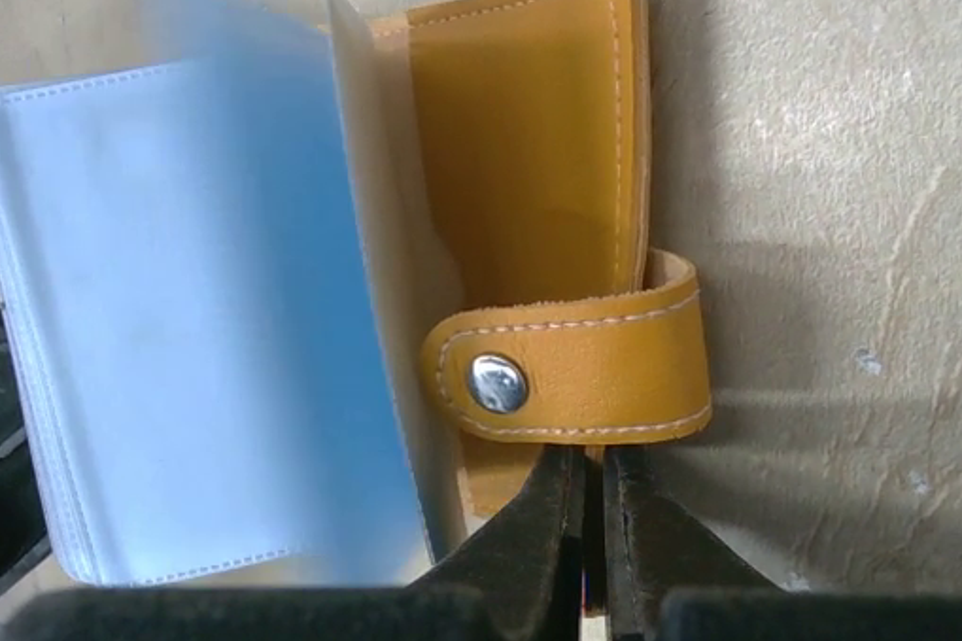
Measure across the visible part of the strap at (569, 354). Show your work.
True span ≈ 4.2 cm
Edges: (423, 370), (703, 340)
Span in pixels = √((703 - 423)² + (370 - 340)²) = 282 px
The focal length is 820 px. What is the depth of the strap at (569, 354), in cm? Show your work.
Depth = focal length · true span / span in pixels = 820 · 4.2 / 282 = 12.2 cm
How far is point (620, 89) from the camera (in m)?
0.12
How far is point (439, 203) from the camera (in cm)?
14.4
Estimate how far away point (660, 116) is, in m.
0.13
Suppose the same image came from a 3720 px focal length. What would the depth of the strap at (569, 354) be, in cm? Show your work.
Depth = focal length · true span / span in pixels = 3720 · 4.2 / 282 = 55.4 cm
